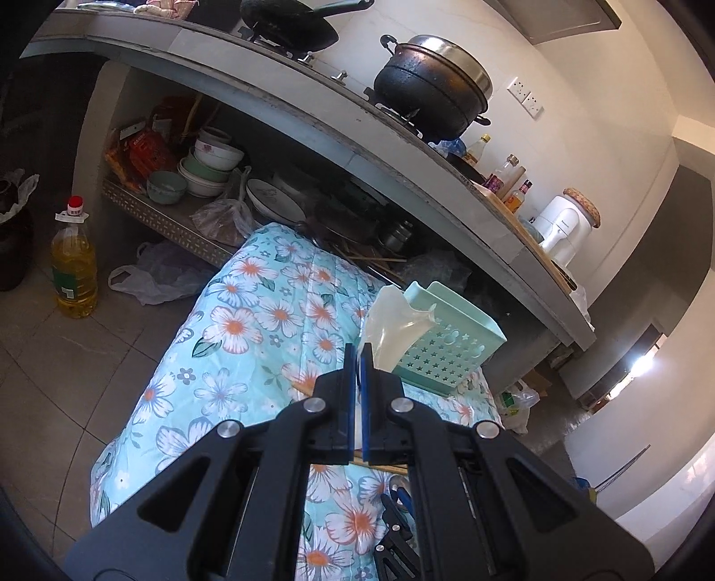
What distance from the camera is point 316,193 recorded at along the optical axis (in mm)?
822

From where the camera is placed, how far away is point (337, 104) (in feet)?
1.160

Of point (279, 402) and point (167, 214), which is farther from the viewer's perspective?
point (167, 214)

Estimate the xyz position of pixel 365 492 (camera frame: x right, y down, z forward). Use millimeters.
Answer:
(6, 200, 208)

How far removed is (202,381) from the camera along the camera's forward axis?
207 millimetres

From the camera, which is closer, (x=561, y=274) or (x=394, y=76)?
(x=394, y=76)

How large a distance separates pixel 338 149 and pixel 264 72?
0.189 meters

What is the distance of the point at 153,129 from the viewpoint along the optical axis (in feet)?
1.679

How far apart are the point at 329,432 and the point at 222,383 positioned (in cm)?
19.3

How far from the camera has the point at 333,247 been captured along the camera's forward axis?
0.602 m

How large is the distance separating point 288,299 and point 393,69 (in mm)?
562

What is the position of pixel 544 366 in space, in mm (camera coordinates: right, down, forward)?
(2915, 1294, 3482)

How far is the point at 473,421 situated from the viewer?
0.400m

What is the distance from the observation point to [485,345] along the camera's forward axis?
36.9cm

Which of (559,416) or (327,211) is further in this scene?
(559,416)

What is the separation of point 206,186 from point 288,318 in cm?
50.8

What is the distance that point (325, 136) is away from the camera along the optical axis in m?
0.415

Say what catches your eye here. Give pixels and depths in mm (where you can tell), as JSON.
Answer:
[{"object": "black pot", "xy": [429, 85], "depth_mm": 470}, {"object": "grey kitchen counter", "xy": [277, 103], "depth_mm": 346}, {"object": "plastic bag", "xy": [157, 273], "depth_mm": 733}, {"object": "translucent white spoon", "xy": [396, 326]}, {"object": "oil bottle", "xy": [74, 264]}]
